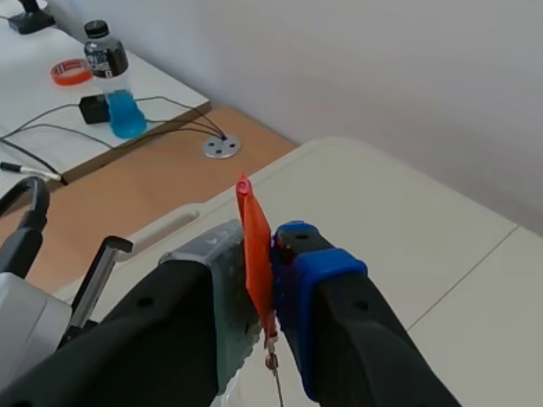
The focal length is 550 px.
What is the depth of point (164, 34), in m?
1.198
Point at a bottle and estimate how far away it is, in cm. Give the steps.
Location: (106, 52)
Endpoints: (94, 21), (135, 137)
Size in the image = √((135 − 94)² + (137 − 21)²) = 123 px
Actual size ≈ 22.7 cm
Depth = focal length × actual size / size in the image = 550 × 22.7 / 123 = 101.5 cm
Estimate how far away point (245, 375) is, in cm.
46.4
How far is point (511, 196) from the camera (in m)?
0.747
